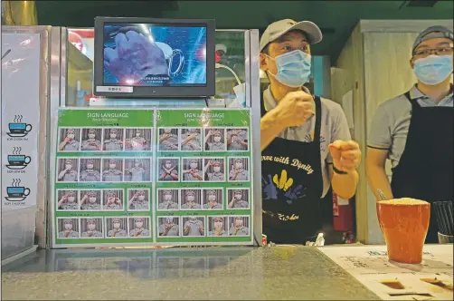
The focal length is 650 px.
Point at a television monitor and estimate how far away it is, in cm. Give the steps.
Position in the image: (154, 57)
Opposite edges: (94, 57), (213, 58)
Span in the image = √((213 - 94)² + (58 - 57)²) = 119 px
True span ≈ 29.5 cm
Depth = focal length × true span / span in the image = 650 × 29.5 / 119 = 161.1 cm
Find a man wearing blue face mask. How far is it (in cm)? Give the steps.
Position in the image: (299, 139)
Opposite edges: (290, 21), (305, 242)
Span in the image = √((305 - 290)² + (242 - 21)²) = 222 px
True span ≈ 79.7 cm
Depth = focal length × true span / span in the image = 650 × 79.7 / 222 = 233.4 cm
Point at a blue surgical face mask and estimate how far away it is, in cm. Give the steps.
Position in the image: (292, 68)
Opposite edges: (273, 76), (309, 61)
Span in the image = √((309 - 273)² + (76 - 61)²) = 39 px
True span ≈ 14.2 cm
Depth = focal length × true span / span in the image = 650 × 14.2 / 39 = 236.7 cm
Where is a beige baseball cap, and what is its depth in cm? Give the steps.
Position in the image: (288, 26)
Opposite edges: (261, 34), (319, 29)
Span in the image = √((319 - 261)² + (34 - 29)²) = 58 px
True span ≈ 21.1 cm
Depth = focal length × true span / span in the image = 650 × 21.1 / 58 = 236.5 cm
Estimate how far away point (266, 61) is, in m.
2.358
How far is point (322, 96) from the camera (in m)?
2.422
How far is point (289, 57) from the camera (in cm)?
234.9
